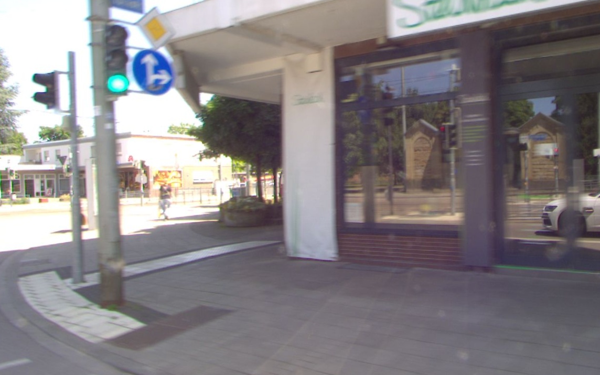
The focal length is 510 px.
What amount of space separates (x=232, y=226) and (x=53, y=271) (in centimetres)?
602

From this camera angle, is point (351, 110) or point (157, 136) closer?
point (351, 110)

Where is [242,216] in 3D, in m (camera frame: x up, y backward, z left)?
(-0.81, -15.35, 1.62)

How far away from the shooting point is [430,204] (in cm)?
742

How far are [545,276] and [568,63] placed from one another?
12.6 feet

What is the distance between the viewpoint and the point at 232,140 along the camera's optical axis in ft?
52.5

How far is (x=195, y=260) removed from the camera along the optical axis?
965 centimetres

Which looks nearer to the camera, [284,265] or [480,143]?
[480,143]

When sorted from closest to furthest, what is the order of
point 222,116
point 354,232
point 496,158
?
point 496,158
point 354,232
point 222,116

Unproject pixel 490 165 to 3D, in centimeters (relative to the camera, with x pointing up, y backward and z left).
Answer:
(28, -640, -246)

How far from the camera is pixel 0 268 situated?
10.6m

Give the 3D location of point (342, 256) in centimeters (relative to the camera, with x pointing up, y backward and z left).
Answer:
(-105, -816, -68)

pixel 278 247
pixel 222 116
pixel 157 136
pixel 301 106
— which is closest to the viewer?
pixel 301 106

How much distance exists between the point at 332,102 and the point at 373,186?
143cm

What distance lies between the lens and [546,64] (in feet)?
26.5

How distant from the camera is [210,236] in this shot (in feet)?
44.1

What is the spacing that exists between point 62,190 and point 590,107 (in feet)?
226

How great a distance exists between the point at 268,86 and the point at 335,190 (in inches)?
128

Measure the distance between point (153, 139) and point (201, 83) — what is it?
52.2 metres

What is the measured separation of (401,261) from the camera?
293 inches

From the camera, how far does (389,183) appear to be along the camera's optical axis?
8.19 m

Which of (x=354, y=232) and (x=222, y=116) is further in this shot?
(x=222, y=116)

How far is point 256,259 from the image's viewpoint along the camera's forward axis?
364 inches
